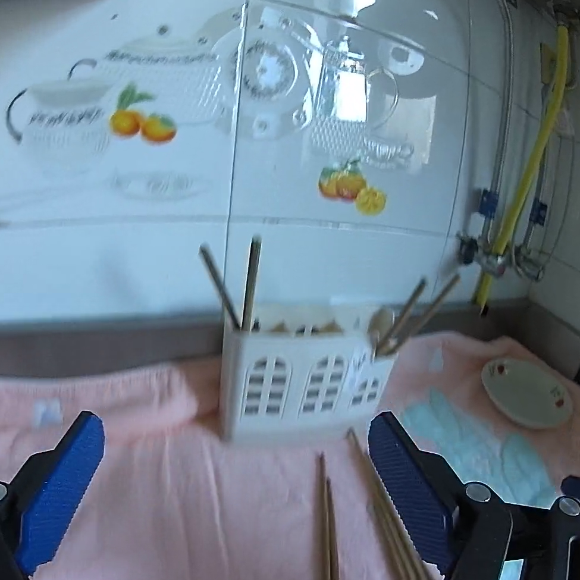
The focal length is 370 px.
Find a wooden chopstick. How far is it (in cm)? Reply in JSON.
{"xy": [214, 276], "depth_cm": 29.1}
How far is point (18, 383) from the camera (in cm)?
35.8
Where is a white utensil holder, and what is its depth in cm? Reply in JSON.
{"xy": [307, 378], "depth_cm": 35.5}
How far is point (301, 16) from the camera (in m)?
0.289
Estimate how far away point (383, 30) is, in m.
0.310
